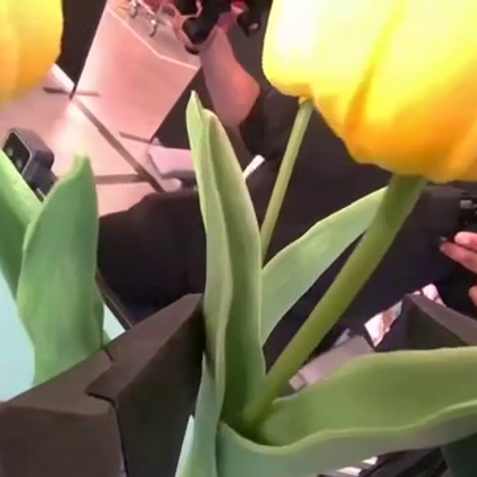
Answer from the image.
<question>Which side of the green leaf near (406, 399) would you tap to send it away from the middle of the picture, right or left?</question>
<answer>left</answer>
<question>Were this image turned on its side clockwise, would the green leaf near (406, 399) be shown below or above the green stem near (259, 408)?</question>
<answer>below</answer>
